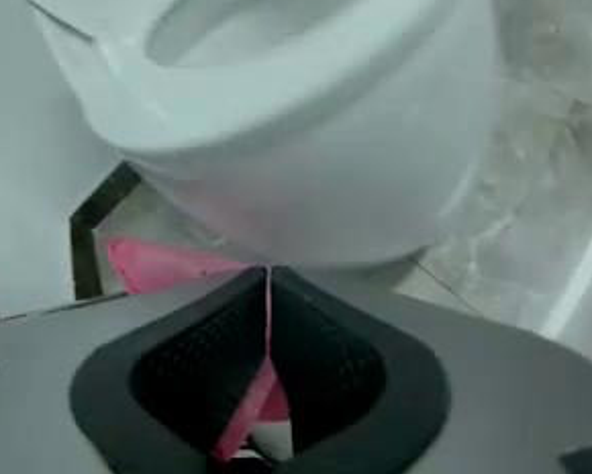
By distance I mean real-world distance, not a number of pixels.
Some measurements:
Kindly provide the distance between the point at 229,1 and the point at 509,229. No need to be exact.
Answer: 54 centimeters
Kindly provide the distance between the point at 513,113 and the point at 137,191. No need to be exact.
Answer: 102 centimeters
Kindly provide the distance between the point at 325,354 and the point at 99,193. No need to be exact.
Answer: 100 centimeters
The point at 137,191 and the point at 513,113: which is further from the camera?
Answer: the point at 137,191
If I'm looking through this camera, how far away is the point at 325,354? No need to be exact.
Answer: 9 centimeters
